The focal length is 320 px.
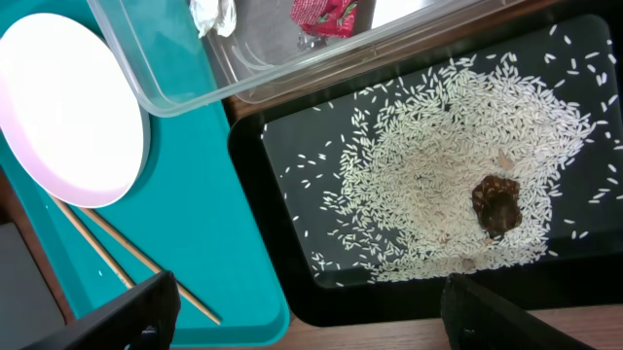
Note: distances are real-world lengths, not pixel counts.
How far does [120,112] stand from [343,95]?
0.715 feet

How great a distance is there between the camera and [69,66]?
12.11 inches

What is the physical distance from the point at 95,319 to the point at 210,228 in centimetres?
26.3

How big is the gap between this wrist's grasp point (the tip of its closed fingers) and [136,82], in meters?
0.15

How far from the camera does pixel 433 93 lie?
22.6 cm

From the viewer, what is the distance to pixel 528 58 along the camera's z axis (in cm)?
20.5

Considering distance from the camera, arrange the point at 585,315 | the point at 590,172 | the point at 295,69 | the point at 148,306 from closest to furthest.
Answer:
the point at 148,306
the point at 295,69
the point at 590,172
the point at 585,315

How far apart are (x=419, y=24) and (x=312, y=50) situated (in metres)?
0.07

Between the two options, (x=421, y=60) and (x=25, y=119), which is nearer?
(x=421, y=60)

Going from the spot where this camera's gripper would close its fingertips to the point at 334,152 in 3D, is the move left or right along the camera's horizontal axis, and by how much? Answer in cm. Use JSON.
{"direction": "right", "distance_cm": 2.1}

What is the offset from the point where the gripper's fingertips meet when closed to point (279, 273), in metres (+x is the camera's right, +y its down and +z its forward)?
(-0.026, 0.055, 0.188)

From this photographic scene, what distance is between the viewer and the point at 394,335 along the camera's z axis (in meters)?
0.29

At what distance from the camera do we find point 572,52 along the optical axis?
0.20 meters

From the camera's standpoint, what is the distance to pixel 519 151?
221 mm

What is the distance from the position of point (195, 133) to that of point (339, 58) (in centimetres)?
14.9

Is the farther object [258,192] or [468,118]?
[258,192]

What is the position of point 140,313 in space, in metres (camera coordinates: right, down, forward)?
(-0.040, 0.034, 0.075)

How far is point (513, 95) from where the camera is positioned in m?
0.21

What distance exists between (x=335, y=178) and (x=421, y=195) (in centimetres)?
7.0

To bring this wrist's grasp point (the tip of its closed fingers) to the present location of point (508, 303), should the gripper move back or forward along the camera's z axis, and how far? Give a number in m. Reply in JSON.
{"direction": "back", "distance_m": 0.022}

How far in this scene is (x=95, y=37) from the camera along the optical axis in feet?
0.94

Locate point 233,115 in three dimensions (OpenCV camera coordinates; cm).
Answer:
(-6.6, -5.1, 27.7)

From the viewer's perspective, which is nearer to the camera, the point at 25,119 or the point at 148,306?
the point at 148,306

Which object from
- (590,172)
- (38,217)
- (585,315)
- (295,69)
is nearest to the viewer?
(295,69)

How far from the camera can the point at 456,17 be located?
0.21 meters

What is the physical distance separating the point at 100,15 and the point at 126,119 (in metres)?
0.15

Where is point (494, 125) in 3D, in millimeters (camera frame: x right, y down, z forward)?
(130, -34, 221)
